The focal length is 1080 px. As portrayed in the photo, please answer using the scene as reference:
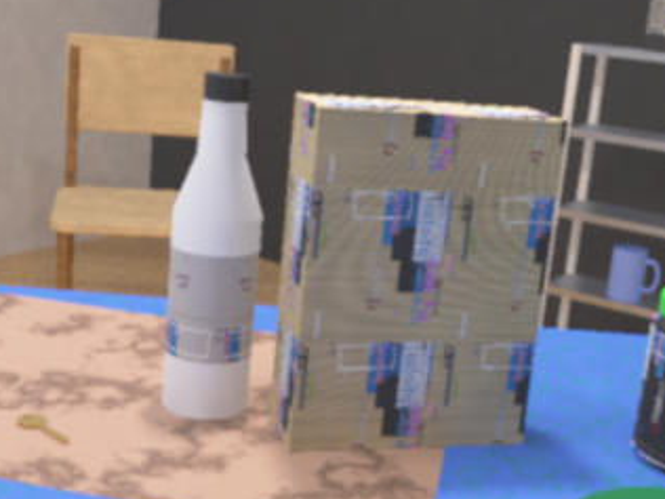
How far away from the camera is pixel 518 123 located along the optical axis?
0.68 metres

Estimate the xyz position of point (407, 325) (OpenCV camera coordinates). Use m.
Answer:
(0.048, 0.049, 0.693)

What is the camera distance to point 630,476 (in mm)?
706

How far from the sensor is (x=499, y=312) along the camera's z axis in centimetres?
70.9

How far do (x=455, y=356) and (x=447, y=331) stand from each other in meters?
0.02

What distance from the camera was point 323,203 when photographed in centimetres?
65.7

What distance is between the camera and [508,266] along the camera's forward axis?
27.65 inches

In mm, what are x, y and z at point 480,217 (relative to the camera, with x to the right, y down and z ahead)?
(95, -20, 688)

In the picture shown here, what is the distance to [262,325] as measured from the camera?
0.95 meters

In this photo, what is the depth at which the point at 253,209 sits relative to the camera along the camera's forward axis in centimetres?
71.6

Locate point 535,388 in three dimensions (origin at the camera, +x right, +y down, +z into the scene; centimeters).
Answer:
(16.1, 11.0, 85.4)

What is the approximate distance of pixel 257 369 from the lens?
836 mm

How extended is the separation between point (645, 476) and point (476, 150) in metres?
0.24

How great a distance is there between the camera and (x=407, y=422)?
71.1 centimetres
